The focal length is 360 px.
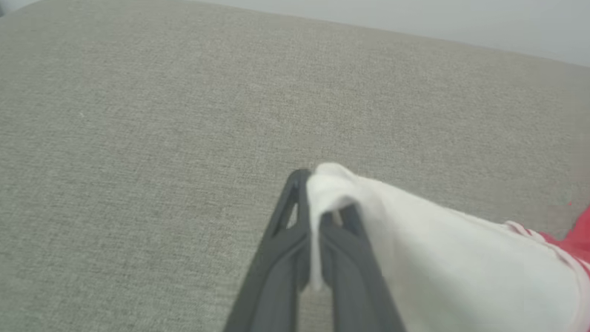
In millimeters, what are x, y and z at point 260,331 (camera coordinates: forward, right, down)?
(61, -6, 27)

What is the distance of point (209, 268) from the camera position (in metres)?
0.191

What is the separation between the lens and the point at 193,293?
18.4 centimetres

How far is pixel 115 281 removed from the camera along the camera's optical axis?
186mm

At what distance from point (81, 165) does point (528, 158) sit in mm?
306

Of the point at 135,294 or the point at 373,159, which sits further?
the point at 373,159

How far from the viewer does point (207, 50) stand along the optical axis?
0.342 metres

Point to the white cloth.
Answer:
(453, 267)

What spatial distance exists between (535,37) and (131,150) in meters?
0.648

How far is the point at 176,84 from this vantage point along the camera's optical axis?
0.296 meters

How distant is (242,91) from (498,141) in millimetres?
206

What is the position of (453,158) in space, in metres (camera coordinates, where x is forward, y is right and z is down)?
(0.252, 0.115, -0.005)

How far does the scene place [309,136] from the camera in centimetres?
25.9

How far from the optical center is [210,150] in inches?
9.64

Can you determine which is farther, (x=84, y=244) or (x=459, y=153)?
(x=459, y=153)

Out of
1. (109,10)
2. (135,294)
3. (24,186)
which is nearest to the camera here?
(135,294)

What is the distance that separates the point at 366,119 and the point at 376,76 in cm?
7.1

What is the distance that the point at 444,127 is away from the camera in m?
0.276
